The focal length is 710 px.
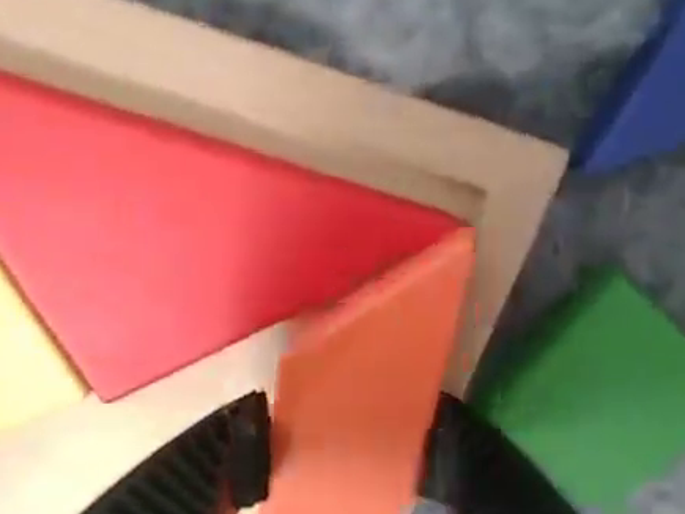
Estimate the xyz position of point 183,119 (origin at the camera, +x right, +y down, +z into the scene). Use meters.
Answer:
(-0.026, -0.022, 0.116)

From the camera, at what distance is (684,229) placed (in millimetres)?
124

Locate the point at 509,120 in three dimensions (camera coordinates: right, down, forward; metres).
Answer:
(0.027, -0.022, 0.119)

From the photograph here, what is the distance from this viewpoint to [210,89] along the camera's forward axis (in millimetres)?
111

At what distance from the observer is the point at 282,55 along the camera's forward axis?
10.8 cm

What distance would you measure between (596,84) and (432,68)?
0.026 metres

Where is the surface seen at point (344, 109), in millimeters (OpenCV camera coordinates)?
(0, -23, 112)

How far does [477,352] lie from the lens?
0.124 m

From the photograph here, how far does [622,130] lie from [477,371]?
1.94 inches

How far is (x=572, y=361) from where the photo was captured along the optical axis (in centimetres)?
12.3

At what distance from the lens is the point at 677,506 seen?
0.142 m

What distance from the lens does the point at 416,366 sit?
0.113 meters

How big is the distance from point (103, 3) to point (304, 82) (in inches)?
1.24

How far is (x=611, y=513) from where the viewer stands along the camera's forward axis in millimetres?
143

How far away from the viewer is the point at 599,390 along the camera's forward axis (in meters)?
0.125

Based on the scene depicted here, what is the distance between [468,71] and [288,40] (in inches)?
1.14

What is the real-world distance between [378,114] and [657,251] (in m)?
0.055

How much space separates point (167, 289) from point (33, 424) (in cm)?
4.6
